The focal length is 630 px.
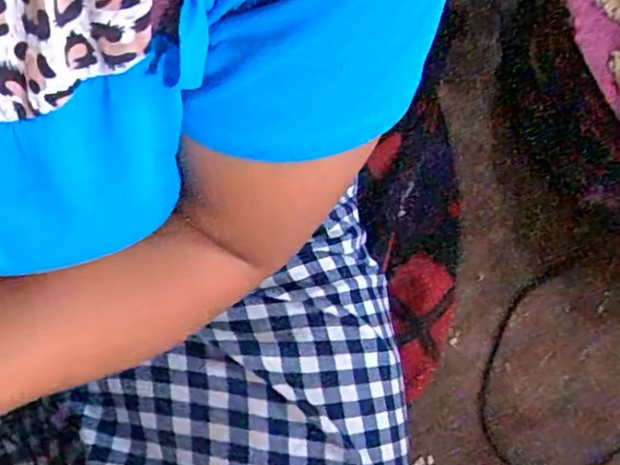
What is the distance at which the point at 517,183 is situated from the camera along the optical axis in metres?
0.543

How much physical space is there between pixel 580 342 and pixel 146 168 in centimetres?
42.8

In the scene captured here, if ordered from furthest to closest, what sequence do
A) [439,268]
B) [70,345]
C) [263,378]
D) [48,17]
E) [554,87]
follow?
1. [439,268]
2. [554,87]
3. [263,378]
4. [70,345]
5. [48,17]

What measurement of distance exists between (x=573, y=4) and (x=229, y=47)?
37.9cm

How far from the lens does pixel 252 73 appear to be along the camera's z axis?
0.218 metres

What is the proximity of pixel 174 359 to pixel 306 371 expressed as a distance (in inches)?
3.20

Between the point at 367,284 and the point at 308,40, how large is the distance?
263mm

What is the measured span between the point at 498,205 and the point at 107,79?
43.1cm

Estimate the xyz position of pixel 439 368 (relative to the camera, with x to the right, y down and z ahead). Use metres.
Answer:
(0.110, 0.116, 0.538)

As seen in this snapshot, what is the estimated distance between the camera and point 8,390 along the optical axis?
0.281 meters

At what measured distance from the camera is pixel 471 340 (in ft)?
1.780

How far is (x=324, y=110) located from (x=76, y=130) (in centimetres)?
9.0

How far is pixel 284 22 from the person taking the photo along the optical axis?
198 millimetres

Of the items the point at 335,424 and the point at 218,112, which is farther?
the point at 335,424

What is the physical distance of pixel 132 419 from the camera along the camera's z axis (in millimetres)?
391

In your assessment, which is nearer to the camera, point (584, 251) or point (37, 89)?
point (37, 89)

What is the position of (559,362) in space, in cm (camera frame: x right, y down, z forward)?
(21.4, 11.1, 54.6)

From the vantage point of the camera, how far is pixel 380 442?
0.396 metres

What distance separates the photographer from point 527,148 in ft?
1.744

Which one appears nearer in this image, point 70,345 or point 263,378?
point 70,345

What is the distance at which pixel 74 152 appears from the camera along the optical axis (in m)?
0.224

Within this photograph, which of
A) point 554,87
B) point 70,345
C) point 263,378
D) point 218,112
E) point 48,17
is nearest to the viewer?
point 48,17

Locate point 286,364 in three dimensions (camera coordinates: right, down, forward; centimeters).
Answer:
(-1.5, 8.0, 38.5)
